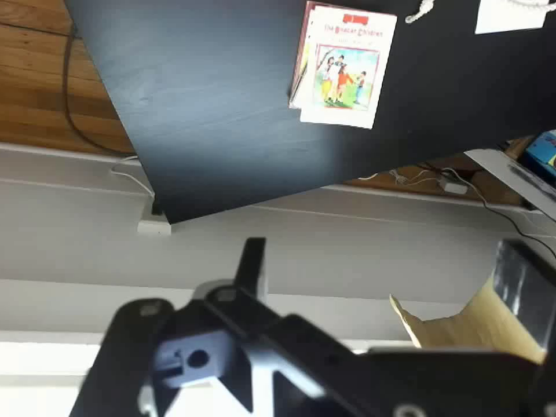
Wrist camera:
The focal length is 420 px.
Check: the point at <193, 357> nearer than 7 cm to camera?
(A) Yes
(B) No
B
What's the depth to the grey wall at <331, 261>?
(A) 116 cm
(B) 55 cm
A
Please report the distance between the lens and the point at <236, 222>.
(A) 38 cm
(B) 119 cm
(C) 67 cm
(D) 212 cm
B
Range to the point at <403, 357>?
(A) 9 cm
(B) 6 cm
A
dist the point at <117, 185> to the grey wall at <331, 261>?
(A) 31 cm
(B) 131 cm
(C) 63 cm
C
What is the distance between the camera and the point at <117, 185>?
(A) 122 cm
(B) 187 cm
A
